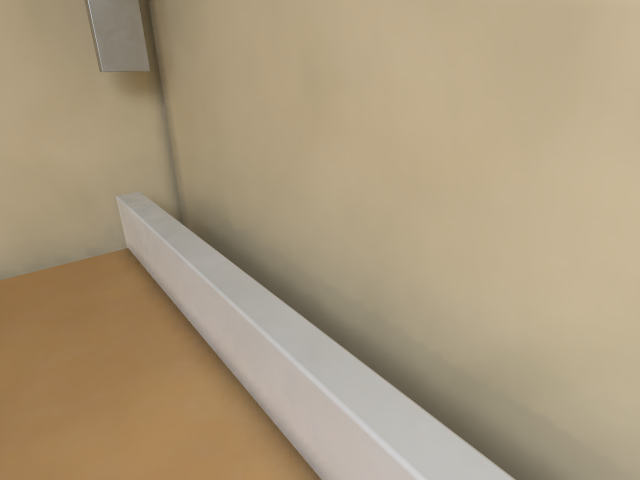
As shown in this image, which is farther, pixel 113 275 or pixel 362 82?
pixel 113 275

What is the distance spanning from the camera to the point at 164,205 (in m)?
1.165

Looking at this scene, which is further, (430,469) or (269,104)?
(269,104)

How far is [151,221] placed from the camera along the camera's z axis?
2.734 ft

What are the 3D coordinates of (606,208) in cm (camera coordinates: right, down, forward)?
(22.9, -2.5, 32.6)

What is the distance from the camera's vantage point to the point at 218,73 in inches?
31.23

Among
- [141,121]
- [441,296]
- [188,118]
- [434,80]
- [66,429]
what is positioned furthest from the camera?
[141,121]

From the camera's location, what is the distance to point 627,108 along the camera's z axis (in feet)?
0.979

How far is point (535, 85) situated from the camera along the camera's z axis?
13.54 inches

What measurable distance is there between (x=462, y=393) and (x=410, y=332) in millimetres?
96

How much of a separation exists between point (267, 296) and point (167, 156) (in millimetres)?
734

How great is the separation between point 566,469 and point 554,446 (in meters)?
0.024

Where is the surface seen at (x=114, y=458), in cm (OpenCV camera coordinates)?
(-24.8, 26.3, 49.1)

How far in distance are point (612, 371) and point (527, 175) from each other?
18.5 centimetres

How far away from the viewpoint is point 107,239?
1098 millimetres

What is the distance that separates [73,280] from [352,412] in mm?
779

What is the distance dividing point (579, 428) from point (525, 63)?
0.342 metres

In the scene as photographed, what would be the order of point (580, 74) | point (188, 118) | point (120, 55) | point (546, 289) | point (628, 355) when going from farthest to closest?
1. point (188, 118)
2. point (120, 55)
3. point (546, 289)
4. point (628, 355)
5. point (580, 74)

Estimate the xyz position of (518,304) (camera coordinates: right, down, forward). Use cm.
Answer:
(19.9, 6.5, 40.9)

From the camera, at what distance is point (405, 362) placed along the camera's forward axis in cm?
57.0

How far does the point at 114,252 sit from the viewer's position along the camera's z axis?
102.9 centimetres

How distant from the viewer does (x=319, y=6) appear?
525 mm
